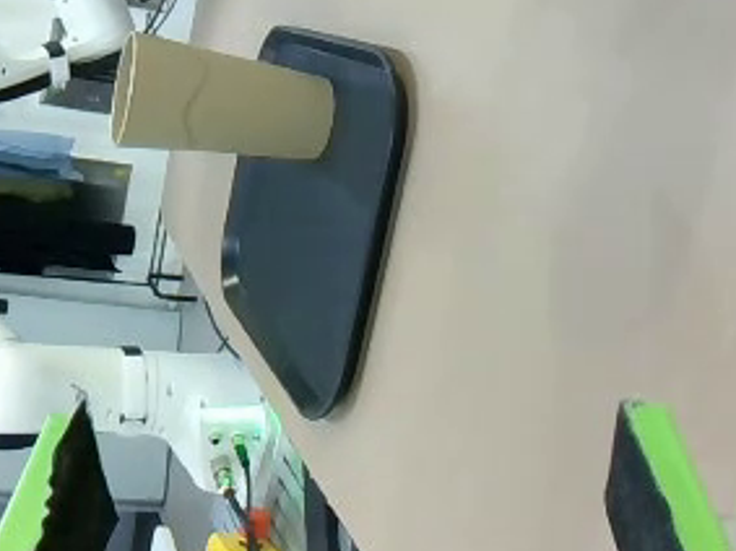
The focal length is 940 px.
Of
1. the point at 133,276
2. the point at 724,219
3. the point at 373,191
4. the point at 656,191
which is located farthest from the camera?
the point at 133,276

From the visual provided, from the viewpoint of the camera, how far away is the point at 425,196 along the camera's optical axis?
0.559m

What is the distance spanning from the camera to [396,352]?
1.908 ft

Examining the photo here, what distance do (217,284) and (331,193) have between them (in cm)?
31.3

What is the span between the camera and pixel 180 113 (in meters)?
0.651

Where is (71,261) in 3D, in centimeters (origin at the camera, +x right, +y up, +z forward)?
(-141.9, 5.0, 437.5)

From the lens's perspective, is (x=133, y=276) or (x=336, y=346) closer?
(x=336, y=346)

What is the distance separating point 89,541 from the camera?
0.130 m

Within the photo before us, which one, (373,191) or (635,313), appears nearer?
(635,313)

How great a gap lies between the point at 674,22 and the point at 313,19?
18.13 inches

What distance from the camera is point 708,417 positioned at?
33.3 centimetres

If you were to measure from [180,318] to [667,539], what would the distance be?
4.663m

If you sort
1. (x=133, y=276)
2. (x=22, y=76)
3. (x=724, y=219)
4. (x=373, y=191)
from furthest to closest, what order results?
(x=133, y=276) → (x=22, y=76) → (x=373, y=191) → (x=724, y=219)

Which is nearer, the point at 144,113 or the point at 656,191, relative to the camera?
the point at 656,191

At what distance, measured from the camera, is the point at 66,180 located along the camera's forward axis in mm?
4264

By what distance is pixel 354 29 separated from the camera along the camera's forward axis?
689 millimetres

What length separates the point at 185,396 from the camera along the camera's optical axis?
1151 mm

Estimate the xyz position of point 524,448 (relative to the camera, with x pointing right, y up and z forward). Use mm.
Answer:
(74, -84, 443)

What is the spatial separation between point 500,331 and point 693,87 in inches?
6.63

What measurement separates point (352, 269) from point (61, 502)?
0.522 meters

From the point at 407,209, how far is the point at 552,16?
0.174 meters

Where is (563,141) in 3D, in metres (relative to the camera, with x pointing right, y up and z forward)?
(0.092, 0.062, 0.433)

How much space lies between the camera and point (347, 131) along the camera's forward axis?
669mm
